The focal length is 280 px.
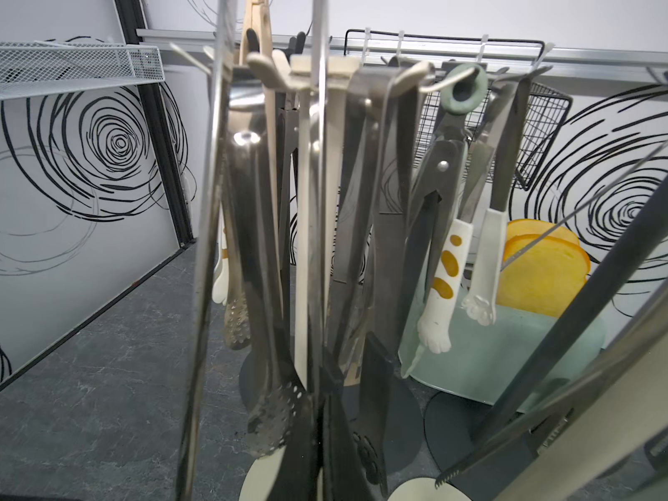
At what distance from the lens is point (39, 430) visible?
1.143ft

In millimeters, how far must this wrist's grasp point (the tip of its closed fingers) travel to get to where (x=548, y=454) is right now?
164

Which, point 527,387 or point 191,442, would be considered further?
point 527,387

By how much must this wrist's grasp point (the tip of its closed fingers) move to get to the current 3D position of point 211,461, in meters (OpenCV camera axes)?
(-0.150, 0.197, 0.248)

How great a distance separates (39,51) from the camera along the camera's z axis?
0.378 meters

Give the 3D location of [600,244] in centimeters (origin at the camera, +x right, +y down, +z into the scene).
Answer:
(44.7, -1.0, 49.9)

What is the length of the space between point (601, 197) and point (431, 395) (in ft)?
1.298

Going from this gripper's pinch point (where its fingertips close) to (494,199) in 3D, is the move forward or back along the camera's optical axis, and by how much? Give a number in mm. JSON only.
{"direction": "forward", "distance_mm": 107}

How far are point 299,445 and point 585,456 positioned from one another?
171 mm

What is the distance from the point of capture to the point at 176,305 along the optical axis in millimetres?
535

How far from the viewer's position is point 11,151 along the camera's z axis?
0.395 meters

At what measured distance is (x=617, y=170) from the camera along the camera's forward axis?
1.457 feet

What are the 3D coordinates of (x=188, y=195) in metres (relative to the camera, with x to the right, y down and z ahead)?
(-0.383, -0.136, 0.714)

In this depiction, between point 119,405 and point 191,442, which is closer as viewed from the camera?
point 191,442

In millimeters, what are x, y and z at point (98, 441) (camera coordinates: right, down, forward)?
(-306, 231, 346)

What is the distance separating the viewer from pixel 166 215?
0.693 metres

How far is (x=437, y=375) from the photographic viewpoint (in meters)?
0.421

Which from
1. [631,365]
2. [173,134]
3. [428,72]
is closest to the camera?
[428,72]

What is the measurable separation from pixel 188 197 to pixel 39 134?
31.3 centimetres

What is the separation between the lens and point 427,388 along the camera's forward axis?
0.451m

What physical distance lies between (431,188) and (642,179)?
1.557 feet

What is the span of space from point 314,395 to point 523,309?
401 mm

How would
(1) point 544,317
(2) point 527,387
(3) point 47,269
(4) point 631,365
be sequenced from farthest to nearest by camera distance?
(3) point 47,269
(1) point 544,317
(2) point 527,387
(4) point 631,365

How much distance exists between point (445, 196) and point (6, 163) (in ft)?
1.990

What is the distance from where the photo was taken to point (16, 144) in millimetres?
397

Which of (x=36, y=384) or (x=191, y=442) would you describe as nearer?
(x=191, y=442)

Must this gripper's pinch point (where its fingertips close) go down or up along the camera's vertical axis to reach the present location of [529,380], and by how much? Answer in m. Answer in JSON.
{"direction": "down", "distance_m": 0.075}
